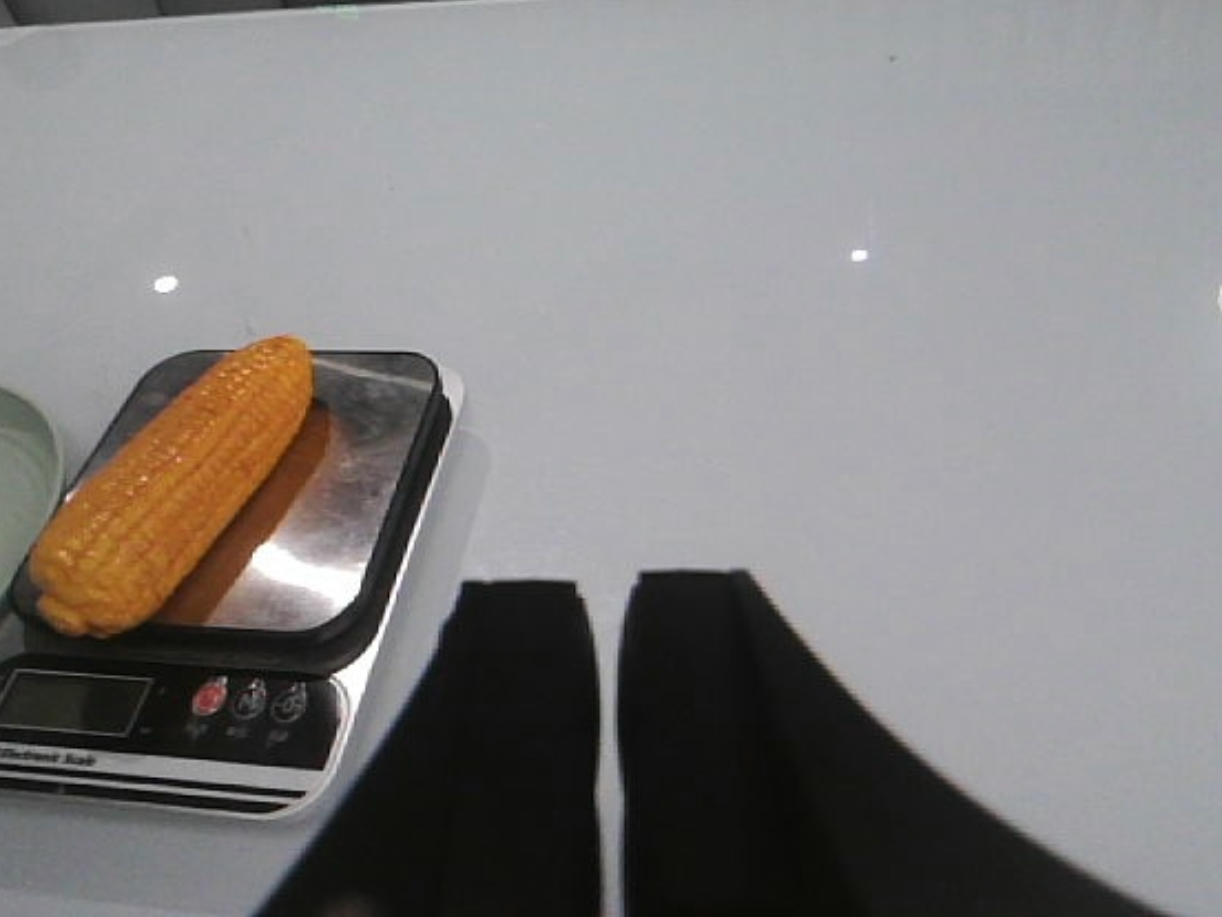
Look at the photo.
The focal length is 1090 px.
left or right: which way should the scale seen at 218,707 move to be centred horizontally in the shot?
Right.

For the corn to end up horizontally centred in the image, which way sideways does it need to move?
Right.

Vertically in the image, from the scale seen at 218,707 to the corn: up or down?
Up.

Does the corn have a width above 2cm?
Yep.

